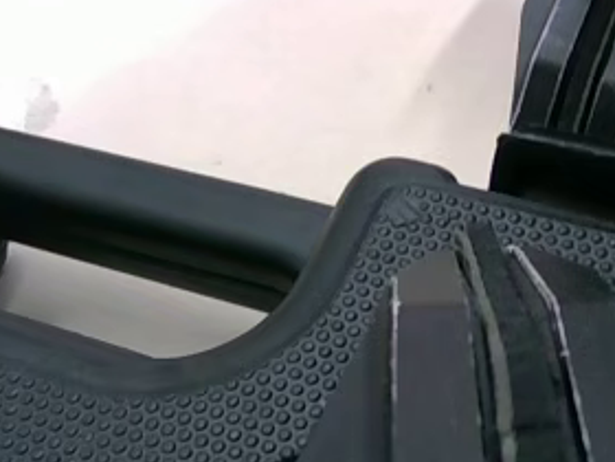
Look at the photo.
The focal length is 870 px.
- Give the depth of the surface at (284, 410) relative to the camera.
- 0.090 m
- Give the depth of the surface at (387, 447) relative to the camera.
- 0.066 m
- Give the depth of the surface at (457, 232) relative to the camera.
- 0.108 m
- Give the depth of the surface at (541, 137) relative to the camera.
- 0.132 m
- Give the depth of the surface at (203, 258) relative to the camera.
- 0.132 m
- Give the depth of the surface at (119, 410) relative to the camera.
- 0.096 m
